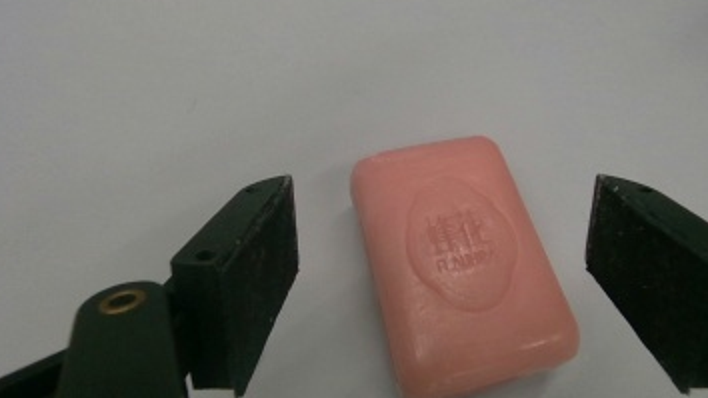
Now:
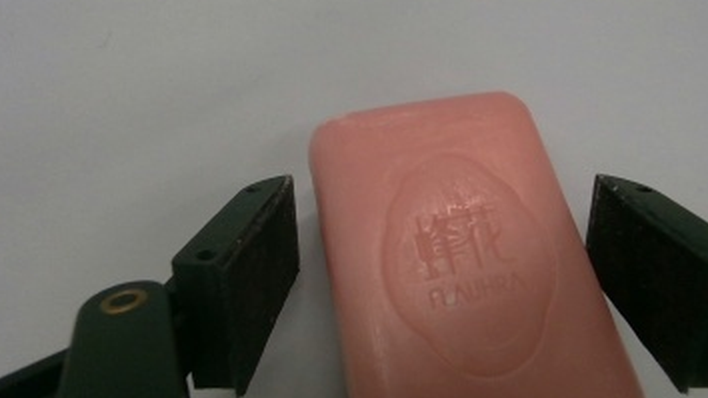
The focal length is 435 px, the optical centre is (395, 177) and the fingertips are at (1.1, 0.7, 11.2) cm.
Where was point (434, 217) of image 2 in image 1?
[438, 217]
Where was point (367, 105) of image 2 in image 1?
[385, 148]
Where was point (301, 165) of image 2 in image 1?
[341, 190]
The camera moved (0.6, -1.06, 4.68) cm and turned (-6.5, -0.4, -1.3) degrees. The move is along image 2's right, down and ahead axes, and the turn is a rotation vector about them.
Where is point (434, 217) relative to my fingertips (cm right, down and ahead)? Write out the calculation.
Same point in image 1: (438, 217)
Lens distortion: small
Corrected for the turn = (438, 217) rotated by (6.5, 0.4, 1.3) degrees = (441, 169)
Disparity in y = 169 - 217 = -48 px
Pixels from centre = 169 - 177 = -8 px
Depth = (focal length * move down - pixels from centre * move ahead) / disparity = (435 * (-1.06) - (-8) * 4.68) / (-48) = (-461.1 - (-37.44)) / (-48) = -423.66 / (-48) = 8.8 cm
Right of the camera = (x - centre x) * depth / focal length = (434 - 395) * 8.8 / 435 = 0.8 cm
Down from the camera = (y - centre y) * depth / focal length = (217 - 177) * 8.8 / 435 = 0.8 cm
From the fingertips = (right, down, depth) - fingertips = (0.8, 0.8, 8.8) - (1.1, 0.7, 11.2) = (-0.3, 0.1, -2.4) cm
Between the fingers? yes
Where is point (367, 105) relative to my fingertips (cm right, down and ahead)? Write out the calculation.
Same point in image 1: (385, 148)
Lens distortion: small
Corrected for the turn = (385, 148) rotated by (6.5, 0.4, 1.3) degrees = (389, 98)
Disparity in x = 389 - 367 = 22 px
Pixels from centre = 389 - 395 = -6 px
Depth = (focal length * move right - pixels from centre * move ahead) / disparity = (435 * 0.6 - (-6) * 4.68) / 22 = (261 - (-28.08)) / 22 = 289.08 / 22 = 13.1 cm
Right of the camera = (x - centre x) * depth / focal length = (367 - 395) * 13.1 / 435 = -0.8 cm
Down from the camera = (y - centre y) * depth / focal length = (105 - 177) * 13.1 / 435 = -2.2 cm
From the fingertips = (right, down, depth) - fingertips = (-0.8, -2.2, 13.1) - (1.1, 0.7, 11.2) = (-1.9, -2.9, 1.9) cm
Between the fingers? no
